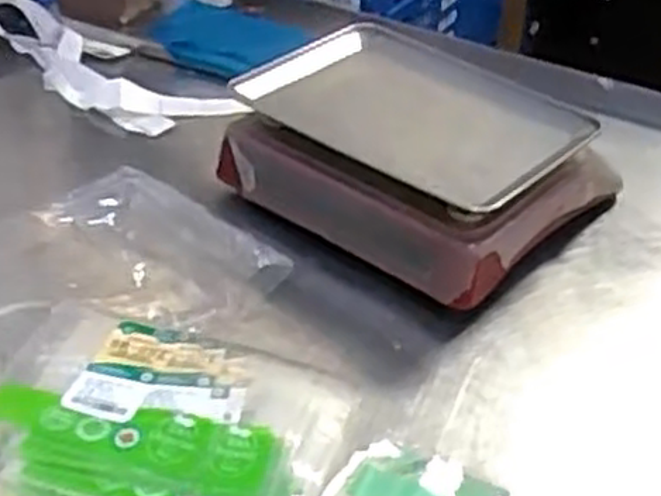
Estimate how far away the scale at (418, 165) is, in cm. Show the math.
Edge pixels: (237, 79), (553, 234)
Physical size: about 38.2 cm
Size in pixels = sqrt((553 - 237)^2 + (234 - 79)^2) = 352 px
Focal length: about 960 px
Depth = focal length * physical size / size in pixels = 960 * 38.2 / 352 = 104.2 cm
